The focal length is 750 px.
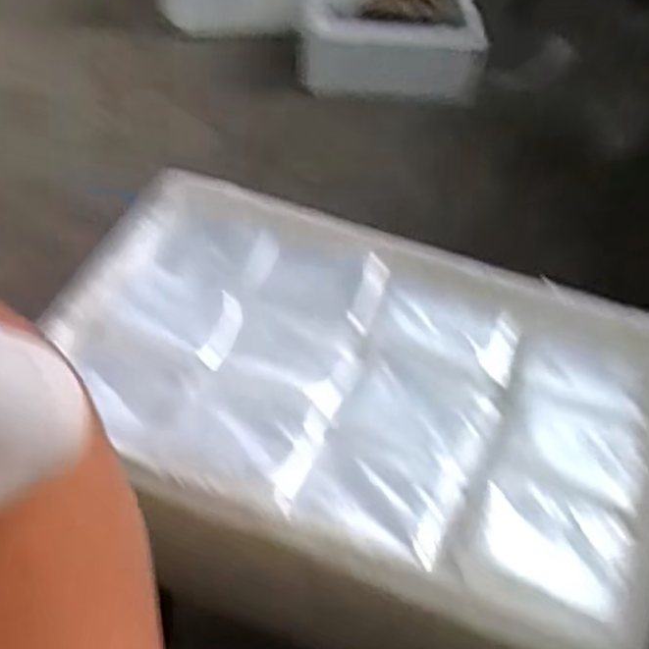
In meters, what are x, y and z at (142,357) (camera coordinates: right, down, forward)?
(-0.120, 0.023, 0.484)

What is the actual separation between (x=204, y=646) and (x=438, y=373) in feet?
0.911

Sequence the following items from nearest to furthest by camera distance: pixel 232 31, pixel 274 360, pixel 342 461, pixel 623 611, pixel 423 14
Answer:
1. pixel 623 611
2. pixel 342 461
3. pixel 274 360
4. pixel 423 14
5. pixel 232 31

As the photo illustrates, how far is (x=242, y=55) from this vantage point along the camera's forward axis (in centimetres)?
194.2

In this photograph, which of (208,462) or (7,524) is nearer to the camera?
(7,524)

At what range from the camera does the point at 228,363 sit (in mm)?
492

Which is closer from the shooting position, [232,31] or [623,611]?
[623,611]

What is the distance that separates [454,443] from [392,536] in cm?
8.7

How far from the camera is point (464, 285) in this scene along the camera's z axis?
56.3 cm

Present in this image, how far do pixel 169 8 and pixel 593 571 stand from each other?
80.12 inches

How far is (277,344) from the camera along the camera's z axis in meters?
0.506

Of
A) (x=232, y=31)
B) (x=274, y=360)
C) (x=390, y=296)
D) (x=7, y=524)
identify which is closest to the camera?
(x=7, y=524)

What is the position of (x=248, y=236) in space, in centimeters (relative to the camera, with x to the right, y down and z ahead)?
(-5.8, -6.2, 57.5)

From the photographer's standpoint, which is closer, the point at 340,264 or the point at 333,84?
the point at 340,264

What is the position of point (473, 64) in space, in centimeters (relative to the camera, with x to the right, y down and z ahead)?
(33.2, -57.5, 188.2)

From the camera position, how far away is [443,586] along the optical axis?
38.8cm

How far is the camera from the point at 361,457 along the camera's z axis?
0.448 metres

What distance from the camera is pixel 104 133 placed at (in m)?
1.661

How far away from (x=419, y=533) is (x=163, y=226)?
0.302 meters

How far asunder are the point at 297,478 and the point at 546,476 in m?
0.148

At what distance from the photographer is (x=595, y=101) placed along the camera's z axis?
1.937 metres

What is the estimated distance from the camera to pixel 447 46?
74.00 inches

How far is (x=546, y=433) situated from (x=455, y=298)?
12.5 cm
